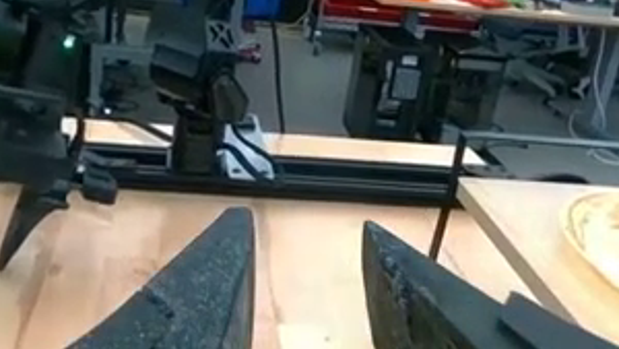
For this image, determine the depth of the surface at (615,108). About 387.3cm
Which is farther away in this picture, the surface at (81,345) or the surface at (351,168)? The surface at (351,168)
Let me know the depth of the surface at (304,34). About 436.6cm
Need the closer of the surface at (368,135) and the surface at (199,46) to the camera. The surface at (199,46)
